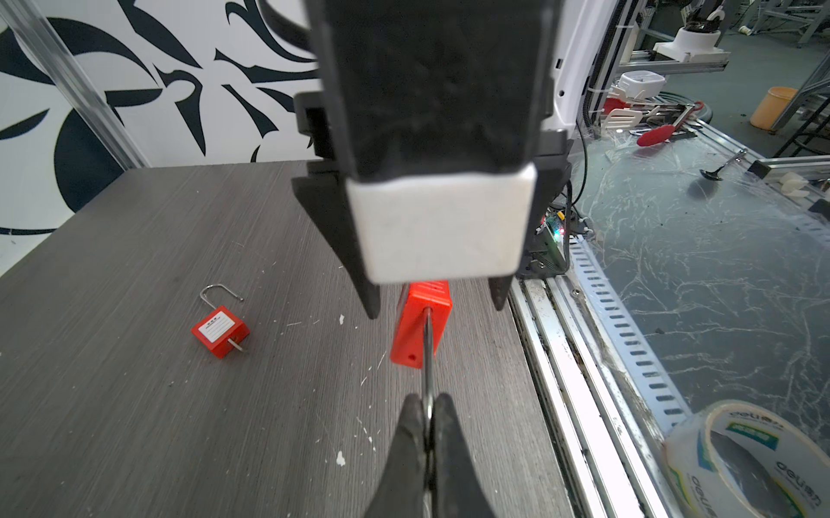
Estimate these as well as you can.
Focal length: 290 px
**Question:** Is the fingertip distance to the red padlock at x=407, y=333 shorter than 80 mm? Answer in JSON.
**Answer:** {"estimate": true}

